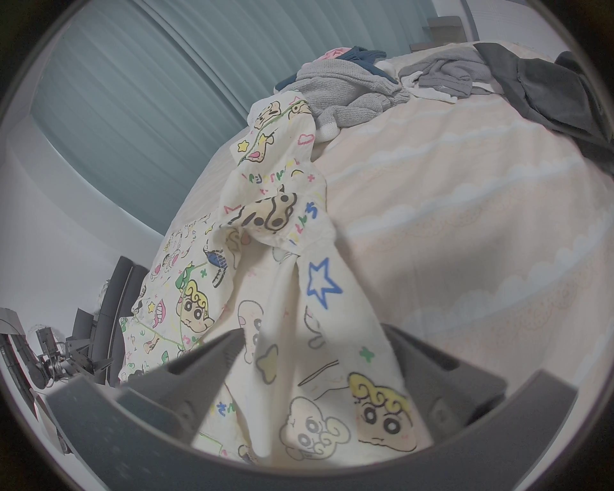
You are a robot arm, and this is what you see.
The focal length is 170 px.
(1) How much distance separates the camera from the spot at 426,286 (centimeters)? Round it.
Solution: 8 cm.
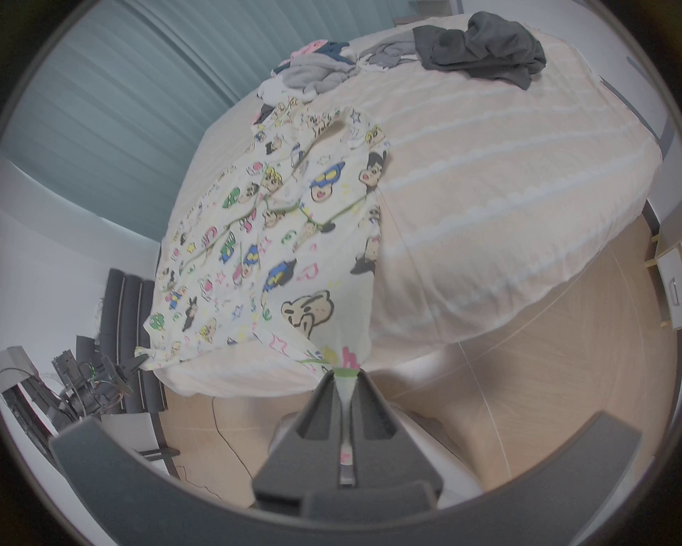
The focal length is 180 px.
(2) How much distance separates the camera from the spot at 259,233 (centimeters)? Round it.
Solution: 26 cm.
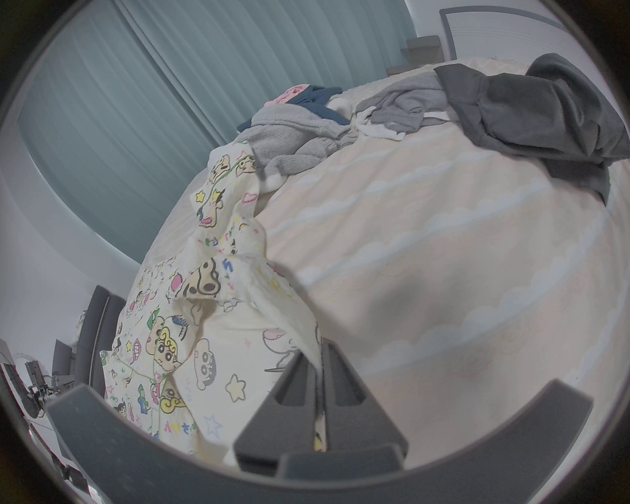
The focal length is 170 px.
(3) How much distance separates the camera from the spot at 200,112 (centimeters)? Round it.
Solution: 75 cm.
